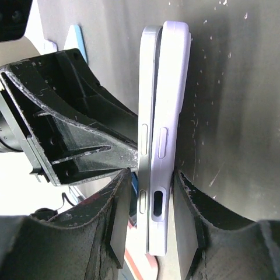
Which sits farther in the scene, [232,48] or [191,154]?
[191,154]

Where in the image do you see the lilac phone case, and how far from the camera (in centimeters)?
(172, 87), 12.2 centimeters

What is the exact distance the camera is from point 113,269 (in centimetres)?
8.5

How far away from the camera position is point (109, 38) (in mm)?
279

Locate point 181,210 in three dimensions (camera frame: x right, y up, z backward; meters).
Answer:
(0.016, -0.028, -0.089)

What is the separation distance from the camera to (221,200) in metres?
0.154

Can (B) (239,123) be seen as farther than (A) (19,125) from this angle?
No

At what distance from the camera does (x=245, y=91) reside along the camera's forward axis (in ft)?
0.397

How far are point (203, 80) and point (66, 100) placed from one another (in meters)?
0.119

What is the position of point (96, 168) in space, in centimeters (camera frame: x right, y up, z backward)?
(-3.6, -2.3, -19.1)

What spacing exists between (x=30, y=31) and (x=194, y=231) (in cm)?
86.7

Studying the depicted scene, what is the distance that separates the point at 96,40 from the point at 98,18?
0.029 m

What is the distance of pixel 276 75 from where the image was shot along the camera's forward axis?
104 millimetres

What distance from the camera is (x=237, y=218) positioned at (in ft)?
0.230

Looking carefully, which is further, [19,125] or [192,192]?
[19,125]

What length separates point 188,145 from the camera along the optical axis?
0.578 ft

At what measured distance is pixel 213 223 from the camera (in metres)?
0.066

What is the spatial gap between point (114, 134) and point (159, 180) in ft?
0.177
